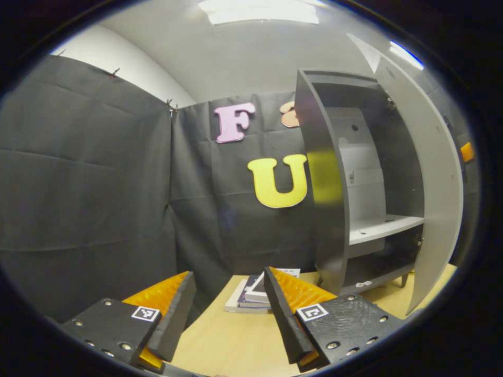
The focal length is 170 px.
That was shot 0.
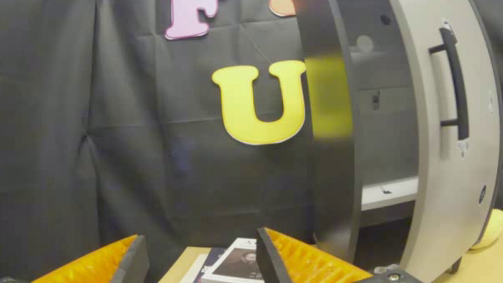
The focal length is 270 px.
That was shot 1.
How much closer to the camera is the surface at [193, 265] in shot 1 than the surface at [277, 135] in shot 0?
85 millimetres

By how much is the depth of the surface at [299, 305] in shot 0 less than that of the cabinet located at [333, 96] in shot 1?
109 millimetres

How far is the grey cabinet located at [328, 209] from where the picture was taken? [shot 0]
190 millimetres

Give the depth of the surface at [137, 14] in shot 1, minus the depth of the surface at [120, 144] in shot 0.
105 millimetres

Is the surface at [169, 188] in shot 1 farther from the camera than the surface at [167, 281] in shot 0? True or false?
true

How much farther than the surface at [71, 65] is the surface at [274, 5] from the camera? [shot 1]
55 millimetres

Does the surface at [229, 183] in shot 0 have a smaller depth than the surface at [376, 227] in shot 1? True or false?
false

